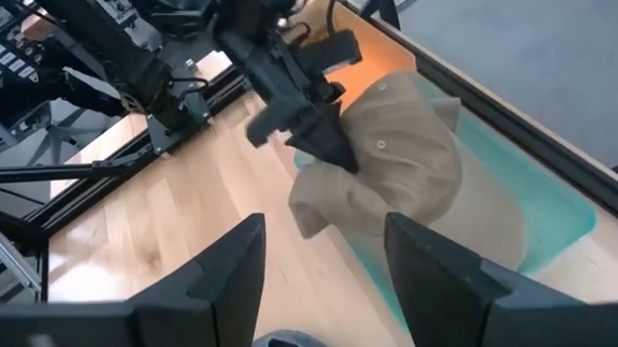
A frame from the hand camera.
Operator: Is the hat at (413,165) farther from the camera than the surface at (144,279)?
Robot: no
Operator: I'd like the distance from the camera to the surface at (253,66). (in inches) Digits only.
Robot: 12.8
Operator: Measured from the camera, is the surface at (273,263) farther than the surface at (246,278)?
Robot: yes
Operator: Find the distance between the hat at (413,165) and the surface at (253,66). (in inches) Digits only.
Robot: 6.8
